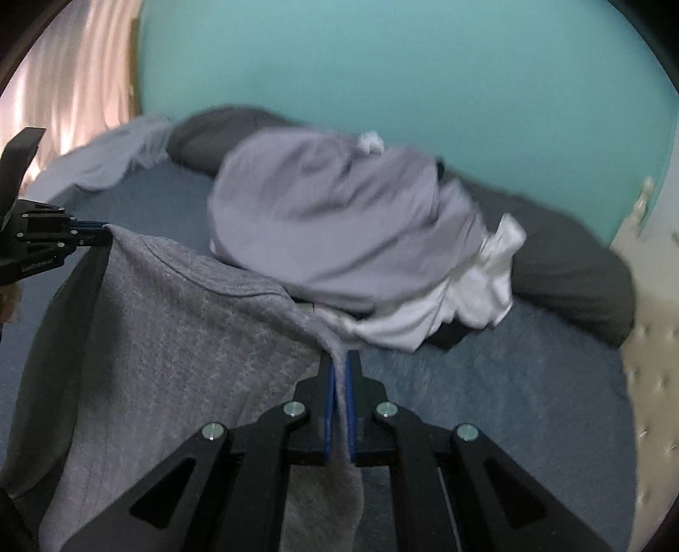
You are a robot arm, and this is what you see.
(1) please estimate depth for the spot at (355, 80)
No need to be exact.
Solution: approximately 73 cm
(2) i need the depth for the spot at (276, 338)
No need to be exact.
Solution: approximately 15 cm
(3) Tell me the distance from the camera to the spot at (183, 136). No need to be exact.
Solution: approximately 75 cm
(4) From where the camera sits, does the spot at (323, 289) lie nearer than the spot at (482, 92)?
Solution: yes
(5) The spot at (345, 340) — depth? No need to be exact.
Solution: approximately 44 cm
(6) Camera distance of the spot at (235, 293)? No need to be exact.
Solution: approximately 15 cm
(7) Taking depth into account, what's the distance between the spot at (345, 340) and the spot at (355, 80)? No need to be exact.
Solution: approximately 90 cm
